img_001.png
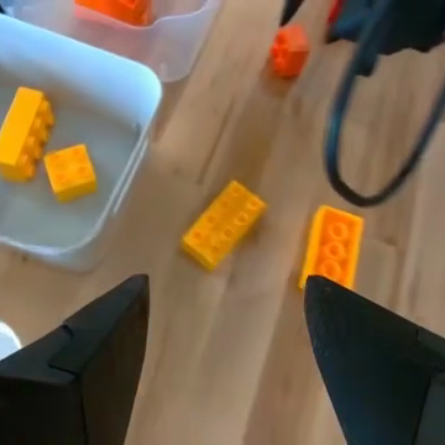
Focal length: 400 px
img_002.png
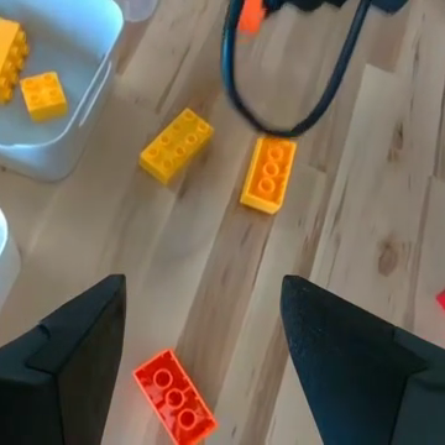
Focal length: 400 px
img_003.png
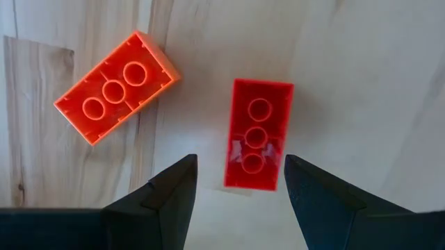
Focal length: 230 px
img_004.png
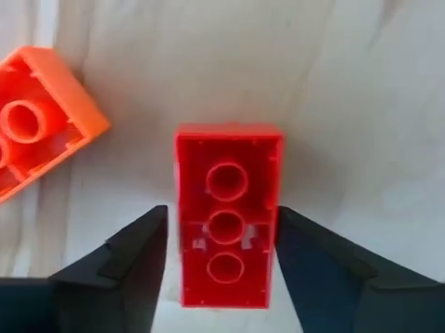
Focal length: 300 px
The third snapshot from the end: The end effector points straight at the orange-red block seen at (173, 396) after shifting 1.1 cm to the left and 15.2 cm down.
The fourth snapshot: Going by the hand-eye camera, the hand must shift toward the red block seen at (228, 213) up.
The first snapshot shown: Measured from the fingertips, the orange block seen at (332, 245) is 20.7 cm away.
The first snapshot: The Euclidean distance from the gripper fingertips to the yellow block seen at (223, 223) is 18.6 cm.
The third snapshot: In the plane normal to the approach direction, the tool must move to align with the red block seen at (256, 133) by 0.8 cm to the right and 0.9 cm up.
